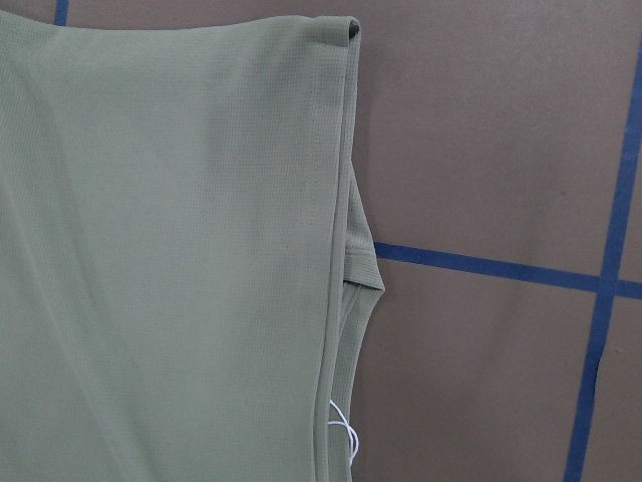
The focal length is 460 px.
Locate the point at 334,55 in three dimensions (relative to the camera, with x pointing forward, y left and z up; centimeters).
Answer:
(30.3, -0.8, 12.0)

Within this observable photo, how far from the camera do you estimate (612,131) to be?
280mm

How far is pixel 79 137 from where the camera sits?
33.3cm

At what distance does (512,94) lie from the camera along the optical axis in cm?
28.9

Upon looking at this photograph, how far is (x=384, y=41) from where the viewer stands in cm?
30.1

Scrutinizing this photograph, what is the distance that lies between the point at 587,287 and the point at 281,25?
256 mm

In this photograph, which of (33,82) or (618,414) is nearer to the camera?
(618,414)

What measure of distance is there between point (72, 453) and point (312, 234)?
234 millimetres

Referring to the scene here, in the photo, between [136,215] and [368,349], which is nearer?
[368,349]

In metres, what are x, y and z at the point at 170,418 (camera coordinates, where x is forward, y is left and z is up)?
(0.319, 0.105, -0.123)

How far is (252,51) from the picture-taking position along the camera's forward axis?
1.023ft

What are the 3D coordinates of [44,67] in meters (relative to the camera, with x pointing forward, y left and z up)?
(0.335, 0.201, 0.125)

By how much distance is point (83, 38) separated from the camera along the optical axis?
13.05 inches

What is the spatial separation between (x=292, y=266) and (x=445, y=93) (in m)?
0.15

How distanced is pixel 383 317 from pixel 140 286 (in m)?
0.17

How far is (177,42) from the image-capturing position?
322 mm

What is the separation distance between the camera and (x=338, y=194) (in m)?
0.30

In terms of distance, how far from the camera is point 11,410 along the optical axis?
337 millimetres

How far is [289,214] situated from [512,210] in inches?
5.55

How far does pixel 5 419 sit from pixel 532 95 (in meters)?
0.43

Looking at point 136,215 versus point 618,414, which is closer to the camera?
point 618,414
